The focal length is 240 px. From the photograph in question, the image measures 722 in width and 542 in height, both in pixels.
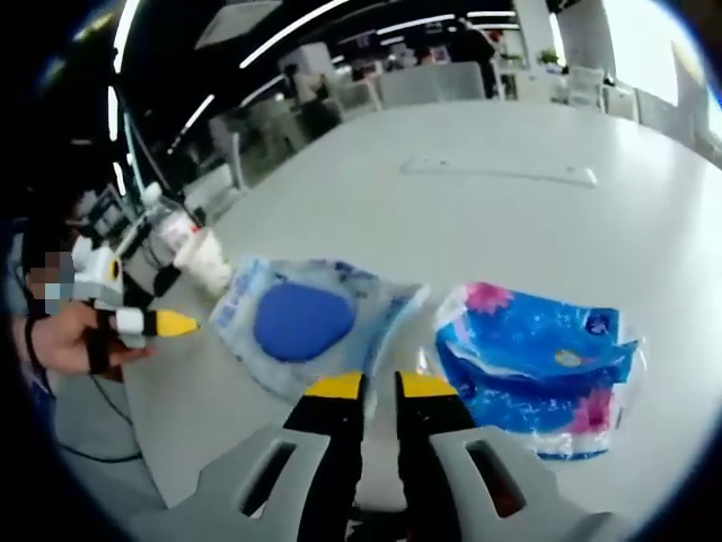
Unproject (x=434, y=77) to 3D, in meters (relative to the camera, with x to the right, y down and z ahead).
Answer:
(0.248, -0.744, 0.709)

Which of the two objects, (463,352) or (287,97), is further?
(287,97)

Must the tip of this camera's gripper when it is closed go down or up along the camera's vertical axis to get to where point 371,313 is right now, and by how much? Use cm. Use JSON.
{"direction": "up", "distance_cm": 2.1}

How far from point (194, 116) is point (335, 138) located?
421.5 cm

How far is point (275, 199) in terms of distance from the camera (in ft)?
1.453

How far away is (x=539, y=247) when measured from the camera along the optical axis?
0.172 meters

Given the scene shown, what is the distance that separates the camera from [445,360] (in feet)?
0.390

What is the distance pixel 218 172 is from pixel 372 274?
1992 mm

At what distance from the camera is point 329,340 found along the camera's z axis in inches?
6.50

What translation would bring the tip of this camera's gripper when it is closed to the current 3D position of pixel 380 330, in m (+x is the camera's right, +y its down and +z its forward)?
(-0.006, -0.014, 0.023)

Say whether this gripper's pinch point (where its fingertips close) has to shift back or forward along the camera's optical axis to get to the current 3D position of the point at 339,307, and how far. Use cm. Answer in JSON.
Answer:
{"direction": "forward", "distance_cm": 5.5}

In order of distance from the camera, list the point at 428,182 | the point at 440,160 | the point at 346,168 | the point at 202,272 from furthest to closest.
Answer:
the point at 346,168 > the point at 440,160 > the point at 428,182 > the point at 202,272

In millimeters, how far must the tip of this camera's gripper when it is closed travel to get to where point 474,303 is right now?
70

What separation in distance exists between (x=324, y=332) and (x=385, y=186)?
227 mm

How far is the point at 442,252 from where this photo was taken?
8.11 inches

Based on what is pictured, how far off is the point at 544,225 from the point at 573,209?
0.055m

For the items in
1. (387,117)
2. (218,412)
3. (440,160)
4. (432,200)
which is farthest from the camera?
(387,117)

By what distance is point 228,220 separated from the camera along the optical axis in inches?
18.64

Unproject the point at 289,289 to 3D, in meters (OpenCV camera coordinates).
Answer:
(-0.078, 0.023, 0.216)

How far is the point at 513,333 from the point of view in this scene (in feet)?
0.426

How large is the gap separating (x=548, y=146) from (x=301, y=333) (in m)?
0.453

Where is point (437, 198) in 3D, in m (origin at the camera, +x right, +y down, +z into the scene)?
(0.076, -0.079, 0.267)

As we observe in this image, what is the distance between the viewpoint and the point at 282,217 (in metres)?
0.367

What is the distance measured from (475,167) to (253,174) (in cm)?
396.2

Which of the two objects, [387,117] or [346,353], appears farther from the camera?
[387,117]

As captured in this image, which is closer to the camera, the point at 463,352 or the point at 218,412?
the point at 463,352

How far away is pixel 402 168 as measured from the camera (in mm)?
350
